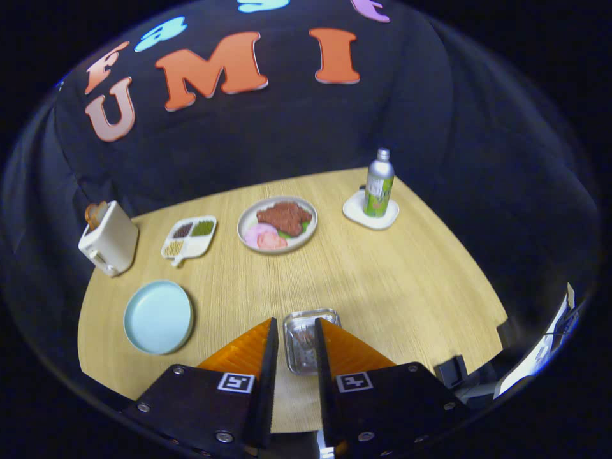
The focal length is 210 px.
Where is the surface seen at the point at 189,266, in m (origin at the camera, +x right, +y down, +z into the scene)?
(-0.303, 0.109, 0.474)

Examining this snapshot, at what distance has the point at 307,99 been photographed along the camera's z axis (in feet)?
1.831

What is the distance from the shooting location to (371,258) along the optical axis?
0.445 meters

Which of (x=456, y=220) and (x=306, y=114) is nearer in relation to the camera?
(x=306, y=114)

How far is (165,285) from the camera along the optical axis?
0.397 metres

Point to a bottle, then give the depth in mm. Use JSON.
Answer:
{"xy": [378, 183], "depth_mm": 449}

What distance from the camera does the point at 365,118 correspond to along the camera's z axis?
0.630 m

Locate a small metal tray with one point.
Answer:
[306, 338]

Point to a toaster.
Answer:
(108, 240)

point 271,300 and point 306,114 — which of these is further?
point 306,114

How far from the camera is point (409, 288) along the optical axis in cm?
37.4

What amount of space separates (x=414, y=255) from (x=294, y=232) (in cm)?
29.5

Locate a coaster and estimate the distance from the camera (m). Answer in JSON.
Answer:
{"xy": [373, 223], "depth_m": 0.520}

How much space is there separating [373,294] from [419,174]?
732mm

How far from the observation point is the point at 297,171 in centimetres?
78.7

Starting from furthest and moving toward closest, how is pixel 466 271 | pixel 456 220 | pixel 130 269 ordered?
1. pixel 456 220
2. pixel 130 269
3. pixel 466 271

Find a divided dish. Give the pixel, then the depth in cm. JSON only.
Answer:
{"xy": [190, 238], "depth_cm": 54.0}

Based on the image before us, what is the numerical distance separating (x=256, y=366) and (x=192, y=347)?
35.9 cm

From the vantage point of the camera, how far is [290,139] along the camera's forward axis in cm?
67.5

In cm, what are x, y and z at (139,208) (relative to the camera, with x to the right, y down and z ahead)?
(-82.7, -13.1, 79.5)

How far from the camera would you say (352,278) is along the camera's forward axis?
16.10 inches

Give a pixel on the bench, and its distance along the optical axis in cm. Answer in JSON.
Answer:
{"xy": [393, 280], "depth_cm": 39.4}

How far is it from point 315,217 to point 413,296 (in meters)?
0.319
